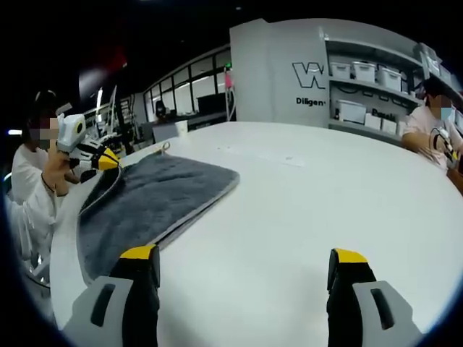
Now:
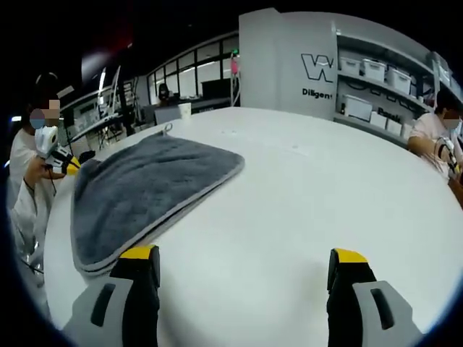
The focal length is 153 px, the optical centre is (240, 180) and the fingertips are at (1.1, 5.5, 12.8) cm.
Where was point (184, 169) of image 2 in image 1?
[183, 187]
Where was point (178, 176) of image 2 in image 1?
[177, 194]
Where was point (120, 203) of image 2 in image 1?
[123, 221]
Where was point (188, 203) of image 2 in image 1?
[187, 219]
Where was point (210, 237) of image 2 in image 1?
[208, 250]
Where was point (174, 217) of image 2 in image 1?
[175, 233]
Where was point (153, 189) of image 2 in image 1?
[154, 207]
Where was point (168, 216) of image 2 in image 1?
[169, 232]
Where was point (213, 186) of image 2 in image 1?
[211, 202]
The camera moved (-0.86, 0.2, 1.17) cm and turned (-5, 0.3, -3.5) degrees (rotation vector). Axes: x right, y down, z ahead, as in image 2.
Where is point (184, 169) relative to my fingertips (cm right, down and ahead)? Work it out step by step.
Match in image 1: (183, 187)
Lens distortion: small
With the camera's turn undone = (183, 187) rotated by (5, -0.3, 3.5) degrees = (182, 170)
Shift in x = 182 - 184 = -2 px, too small to triangulate
Depth: about 25.1 cm
Right of the camera: about -9.5 cm
Down from the camera: about -1.9 cm
From the fingertips = (right, down, depth) - fingertips = (-9.5, -1.9, 25.1) - (1.1, 5.5, 12.8) = (-10.6, -7.4, 12.3) cm
Between the fingers? no
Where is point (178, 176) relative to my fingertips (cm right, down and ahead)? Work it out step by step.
Match in image 1: (177, 194)
Lens distortion: small
With the camera's turn undone = (177, 194) rotated by (5, -0.3, 3.5) degrees = (176, 177)
Shift in x = 176 - 178 = -2 px, too small to triangulate
Depth: about 23.2 cm
Right of the camera: about -9.9 cm
Down from the camera: about -0.7 cm
From the fingertips = (right, down, depth) - fingertips = (-9.9, -0.7, 23.2) - (1.1, 5.5, 12.8) = (-11.0, -6.2, 10.4) cm
Between the fingers? no
